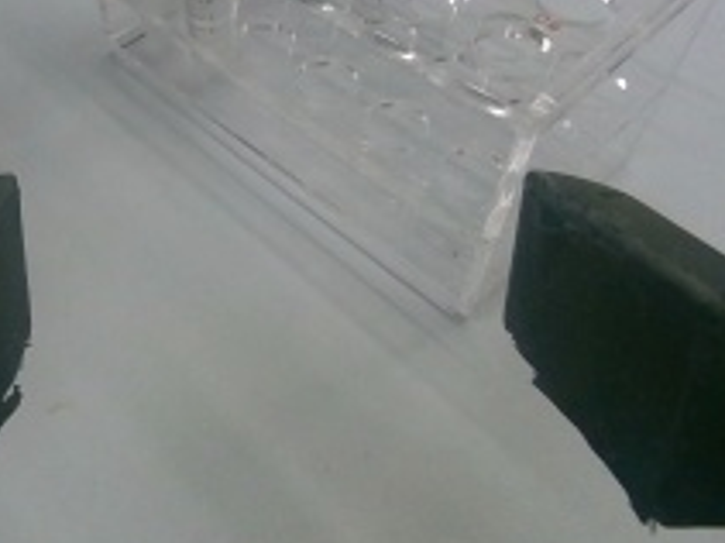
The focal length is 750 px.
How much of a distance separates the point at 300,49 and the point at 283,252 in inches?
2.23

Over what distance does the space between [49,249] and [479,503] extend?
0.424 ft

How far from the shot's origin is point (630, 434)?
8.9 centimetres

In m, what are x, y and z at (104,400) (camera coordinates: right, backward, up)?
(-0.063, -0.178, -0.032)

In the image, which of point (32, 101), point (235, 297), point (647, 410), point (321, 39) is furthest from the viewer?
point (32, 101)

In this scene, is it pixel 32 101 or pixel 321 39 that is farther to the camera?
pixel 32 101

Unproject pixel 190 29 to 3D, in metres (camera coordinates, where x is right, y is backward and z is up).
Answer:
(-0.051, -0.214, 0.072)

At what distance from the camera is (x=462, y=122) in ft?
0.592

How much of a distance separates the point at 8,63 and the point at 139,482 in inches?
6.28

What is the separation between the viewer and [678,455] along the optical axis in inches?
3.28

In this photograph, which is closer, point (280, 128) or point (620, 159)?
point (280, 128)

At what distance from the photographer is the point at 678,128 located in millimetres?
250

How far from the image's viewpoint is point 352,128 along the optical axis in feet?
0.640

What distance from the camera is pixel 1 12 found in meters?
0.257

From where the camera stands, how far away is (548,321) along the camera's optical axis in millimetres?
101

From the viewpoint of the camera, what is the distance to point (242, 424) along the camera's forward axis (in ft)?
0.589

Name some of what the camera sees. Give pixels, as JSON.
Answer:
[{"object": "clear plastic tube rack", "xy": [448, 39]}]
